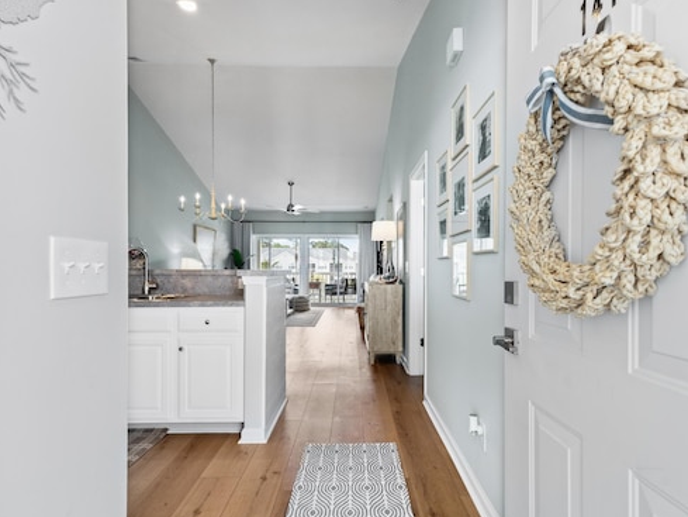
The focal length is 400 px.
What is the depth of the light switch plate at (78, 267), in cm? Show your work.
Opposite edges: (78, 238), (78, 297)
Physical size ≈ 12.0 cm
Size in the image = 297 − 238 = 59 px
Distance = focal length × physical size / size in the image = 400 × 12.0 / 59 = 81.4 cm
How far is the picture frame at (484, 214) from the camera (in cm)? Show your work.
Opposite edges: (491, 174), (491, 253)
Physical size ≈ 34.1 cm
Size in the image = 253 − 174 = 79 px
Distance = focal length × physical size / size in the image = 400 × 34.1 / 79 = 172.7 cm
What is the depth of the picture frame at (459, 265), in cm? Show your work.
Opposite edges: (462, 239), (461, 298)
Physical size ≈ 31.6 cm
Size in the image = √((462 − 461)² + (298 − 239)²) = 59 px
Distance = focal length × physical size / size in the image = 400 × 31.6 / 59 = 214.2 cm
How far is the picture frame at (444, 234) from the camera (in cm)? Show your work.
Opposite edges: (443, 206), (444, 258)
Physical size ≈ 33.6 cm
Size in the image = √((444 − 443)² + (258 − 206)²) = 52 px
Distance = focal length × physical size / size in the image = 400 × 33.6 / 52 = 258.5 cm
